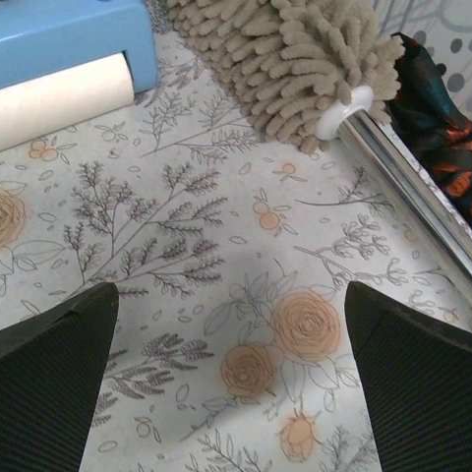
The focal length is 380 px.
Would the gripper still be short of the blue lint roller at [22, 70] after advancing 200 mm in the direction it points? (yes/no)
no

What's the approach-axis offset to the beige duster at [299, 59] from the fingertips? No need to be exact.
About 136 mm, forward only.

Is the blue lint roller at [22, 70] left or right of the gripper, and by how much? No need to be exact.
Best guess: 104 mm to the left.

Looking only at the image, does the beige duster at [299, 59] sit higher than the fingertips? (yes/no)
Yes.

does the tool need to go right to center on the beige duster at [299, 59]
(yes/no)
yes

